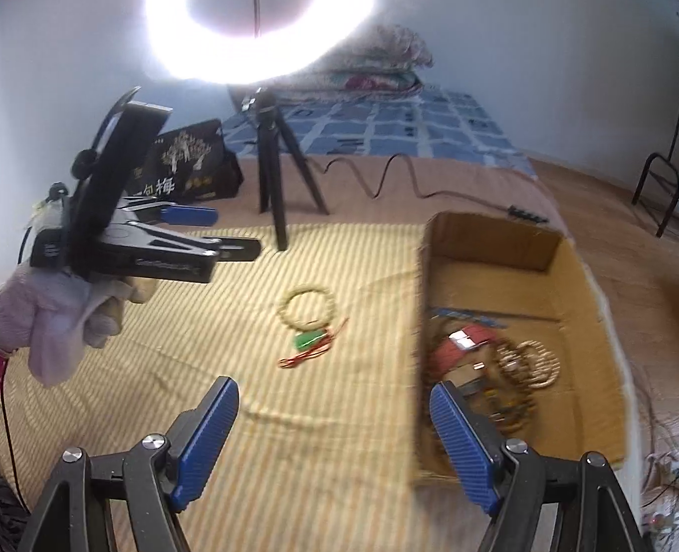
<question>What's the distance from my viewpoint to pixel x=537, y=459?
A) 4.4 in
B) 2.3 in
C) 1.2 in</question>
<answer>B</answer>
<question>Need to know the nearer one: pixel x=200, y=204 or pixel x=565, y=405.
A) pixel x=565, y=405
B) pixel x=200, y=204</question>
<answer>A</answer>
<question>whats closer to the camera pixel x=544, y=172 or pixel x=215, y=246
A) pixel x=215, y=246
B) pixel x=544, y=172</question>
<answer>A</answer>
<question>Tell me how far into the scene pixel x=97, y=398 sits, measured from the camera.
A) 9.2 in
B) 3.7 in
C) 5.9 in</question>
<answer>A</answer>
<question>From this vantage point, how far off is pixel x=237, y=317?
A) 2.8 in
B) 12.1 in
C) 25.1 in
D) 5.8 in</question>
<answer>B</answer>
